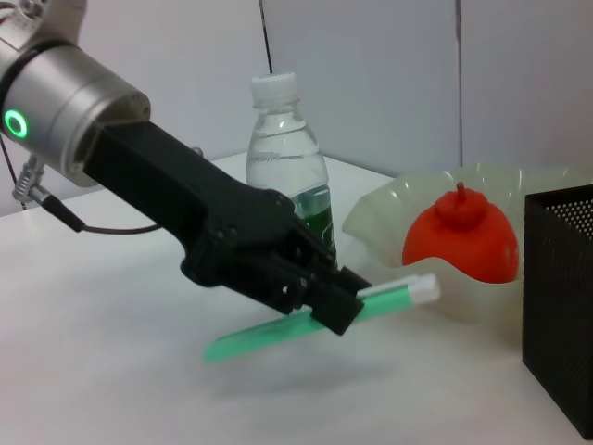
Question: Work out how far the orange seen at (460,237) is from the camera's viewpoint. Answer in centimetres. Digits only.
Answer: 41.5

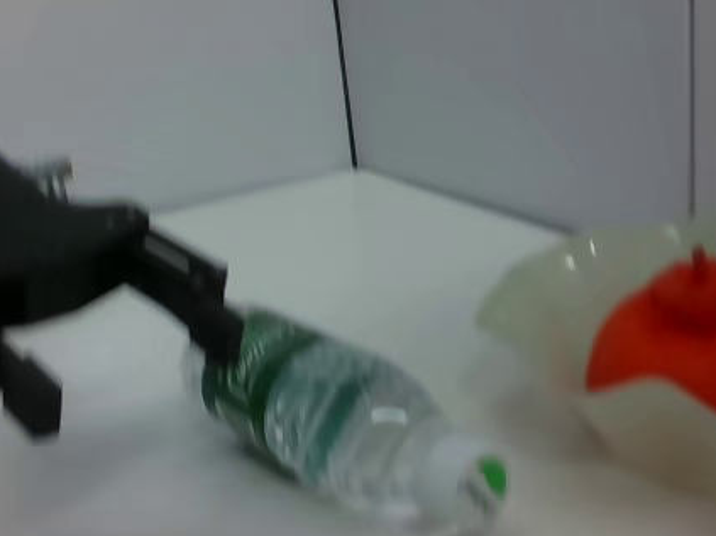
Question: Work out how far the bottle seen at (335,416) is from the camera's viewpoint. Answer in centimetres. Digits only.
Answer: 40.5

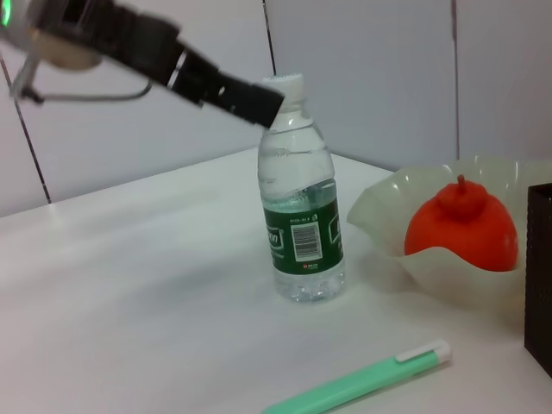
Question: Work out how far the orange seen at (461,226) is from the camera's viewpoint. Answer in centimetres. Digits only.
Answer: 40.7

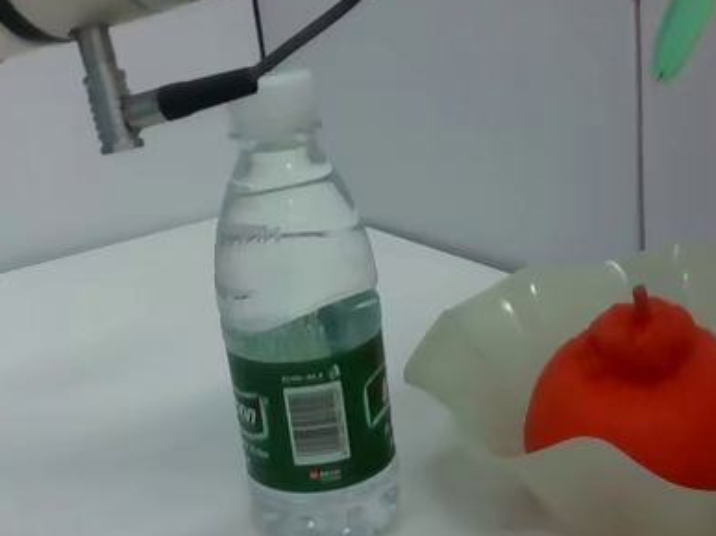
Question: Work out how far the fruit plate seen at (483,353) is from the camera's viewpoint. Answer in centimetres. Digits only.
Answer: 48.8

